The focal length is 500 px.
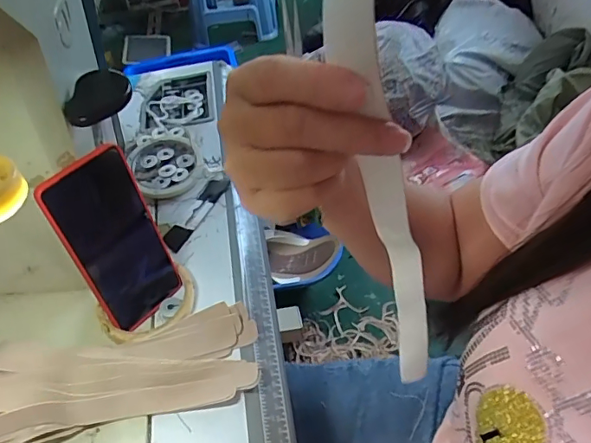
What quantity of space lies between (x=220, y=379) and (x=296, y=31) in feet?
7.149

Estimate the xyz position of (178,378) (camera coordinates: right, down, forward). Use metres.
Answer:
(-0.100, 0.133, 0.411)

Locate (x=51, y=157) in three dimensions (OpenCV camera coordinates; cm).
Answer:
(-18.3, -4.8, 35.5)

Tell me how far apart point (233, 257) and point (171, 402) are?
0.163 m

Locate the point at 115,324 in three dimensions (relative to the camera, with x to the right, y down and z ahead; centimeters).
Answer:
(-16.3, 9.2, 43.2)

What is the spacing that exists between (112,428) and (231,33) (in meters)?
2.010

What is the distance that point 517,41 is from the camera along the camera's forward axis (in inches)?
61.37

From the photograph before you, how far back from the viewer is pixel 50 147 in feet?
1.148

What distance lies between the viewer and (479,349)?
285 mm

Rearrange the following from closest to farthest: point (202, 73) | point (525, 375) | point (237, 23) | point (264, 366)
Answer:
1. point (525, 375)
2. point (264, 366)
3. point (202, 73)
4. point (237, 23)

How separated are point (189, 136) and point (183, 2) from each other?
6.538 ft

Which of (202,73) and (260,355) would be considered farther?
(202,73)

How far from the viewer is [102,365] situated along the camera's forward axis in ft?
1.316

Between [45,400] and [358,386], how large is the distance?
1.047ft

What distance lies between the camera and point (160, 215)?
0.550m

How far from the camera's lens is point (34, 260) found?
1.446 ft

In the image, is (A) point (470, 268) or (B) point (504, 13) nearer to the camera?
(A) point (470, 268)

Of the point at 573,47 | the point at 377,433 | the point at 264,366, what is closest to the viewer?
the point at 264,366

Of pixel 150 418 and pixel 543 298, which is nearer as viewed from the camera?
pixel 543 298

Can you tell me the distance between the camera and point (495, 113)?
1.534 m

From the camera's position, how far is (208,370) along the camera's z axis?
417 millimetres

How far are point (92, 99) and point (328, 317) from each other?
1057mm

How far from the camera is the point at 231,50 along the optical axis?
1933 mm
